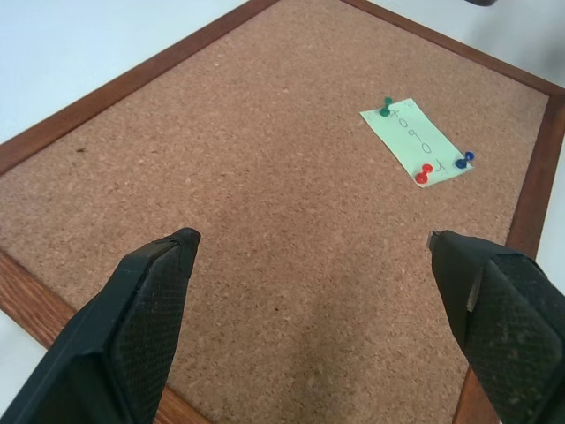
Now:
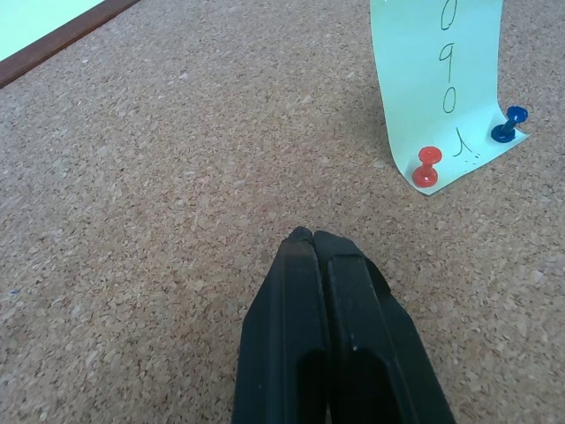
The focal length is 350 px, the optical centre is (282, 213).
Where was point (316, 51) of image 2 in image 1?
[365, 92]
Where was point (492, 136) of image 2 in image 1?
[455, 164]
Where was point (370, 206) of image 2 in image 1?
[393, 188]
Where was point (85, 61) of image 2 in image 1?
[216, 65]
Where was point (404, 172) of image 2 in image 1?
[411, 174]
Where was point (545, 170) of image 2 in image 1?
[477, 186]
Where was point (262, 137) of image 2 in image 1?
[337, 141]
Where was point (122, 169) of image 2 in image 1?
[259, 144]
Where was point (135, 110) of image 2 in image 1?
[259, 108]
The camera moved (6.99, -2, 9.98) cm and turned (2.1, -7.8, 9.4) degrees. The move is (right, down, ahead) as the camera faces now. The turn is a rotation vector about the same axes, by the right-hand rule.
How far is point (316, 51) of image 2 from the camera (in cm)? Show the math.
Match in image 1: (365, 92)
Lens distortion: small
With the camera's turn undone = (365, 92) rotated by (-2.1, 7.8, -9.4) degrees = (395, 86)
Shift in x = 395 - 316 = 79 px
Pixels from centre = 395 - 282 = 113 px
Depth = (focal length * move right - pixels from centre * move ahead) / shift = (350 * 6.99 - 113 * 9.98) / 79 = (2446.5 - 1127.74) / 79 = 1318.76 / 79 = 16.7 cm
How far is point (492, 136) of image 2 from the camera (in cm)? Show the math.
Match in image 1: (455, 164)
Lens distortion: small
With the camera's turn undone = (455, 164) rotated by (-2.1, 7.8, -9.4) degrees = (507, 140)
Shift in x = 507 - 492 = 15 px
Pixels from centre = 507 - 282 = 225 px
Depth = (focal length * move right - pixels from centre * move ahead) / shift = (350 * 6.99 - 225 * 9.98) / 15 = (2446.5 - 2245.5) / 15 = 201 / 15 = 13.4 cm
